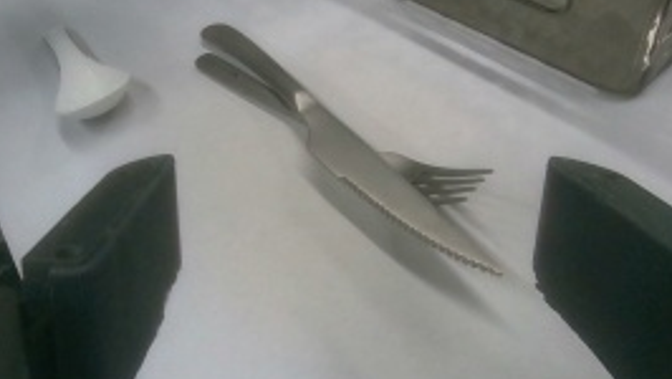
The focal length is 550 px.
Operator: What's the length of the vector from pixel 41,1 to pixel 145,99 (inches)? Just the number.
Robot: 6.8
Operator: What's the length of the vector from pixel 463,142 to pixel 375,337 (inches)? Just the number.
Robot: 3.8
Operator: What's the length of the vector from pixel 385,216 to pixel 44,165 (inches)? Just the number.
Robot: 7.1
Operator: Is pixel 44,165 further back in the scene than pixel 41,1? Write 1 for yes and 0 for no.
Robot: 0
Operator: Please report the distance between the lens and pixel 385,216. [inches] Just the number.
Robot: 8.8
Operator: What depth does the camera see pixel 145,99 at (inches)? Just the number.
Robot: 11.7
